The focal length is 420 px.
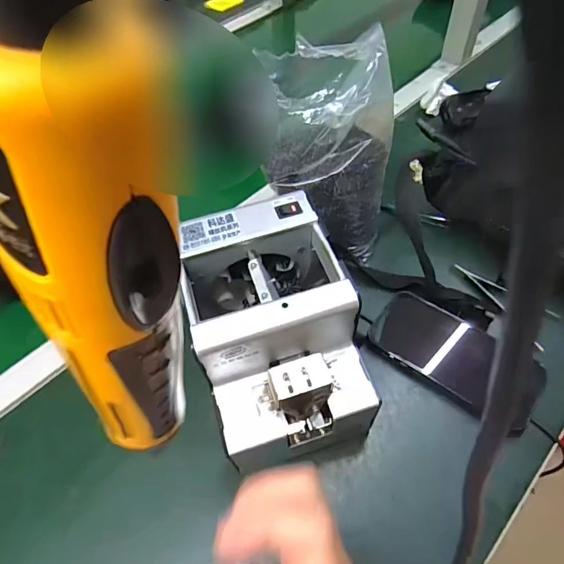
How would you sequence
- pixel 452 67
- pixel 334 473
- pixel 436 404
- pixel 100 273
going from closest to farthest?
pixel 100 273 → pixel 334 473 → pixel 436 404 → pixel 452 67

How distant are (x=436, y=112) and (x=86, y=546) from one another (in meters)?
0.71

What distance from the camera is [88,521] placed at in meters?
0.39

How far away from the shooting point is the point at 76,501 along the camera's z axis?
387 mm

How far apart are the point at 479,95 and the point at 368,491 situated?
565 mm

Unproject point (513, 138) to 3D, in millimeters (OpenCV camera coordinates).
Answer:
(325, -201, 591)

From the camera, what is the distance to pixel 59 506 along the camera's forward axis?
379 millimetres

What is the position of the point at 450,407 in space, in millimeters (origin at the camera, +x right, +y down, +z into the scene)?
(160, 119, 400)

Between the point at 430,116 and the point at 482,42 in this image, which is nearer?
the point at 430,116

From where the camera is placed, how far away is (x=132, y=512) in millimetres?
404

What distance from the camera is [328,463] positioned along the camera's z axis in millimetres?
368

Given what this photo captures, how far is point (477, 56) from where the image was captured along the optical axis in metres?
0.76

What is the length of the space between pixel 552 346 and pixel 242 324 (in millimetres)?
322

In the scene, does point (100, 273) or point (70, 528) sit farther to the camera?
point (70, 528)

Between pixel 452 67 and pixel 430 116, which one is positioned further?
pixel 452 67

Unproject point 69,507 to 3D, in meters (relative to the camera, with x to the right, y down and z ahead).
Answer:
(-0.193, 0.205, 0.383)

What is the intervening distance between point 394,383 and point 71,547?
1.087 feet

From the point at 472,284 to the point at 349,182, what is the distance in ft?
0.59

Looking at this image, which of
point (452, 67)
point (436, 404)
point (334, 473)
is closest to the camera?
point (334, 473)

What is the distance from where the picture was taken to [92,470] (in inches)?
15.74

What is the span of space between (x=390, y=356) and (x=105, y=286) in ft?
1.28

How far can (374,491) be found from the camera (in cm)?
36.0

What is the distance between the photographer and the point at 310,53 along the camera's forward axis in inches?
16.65
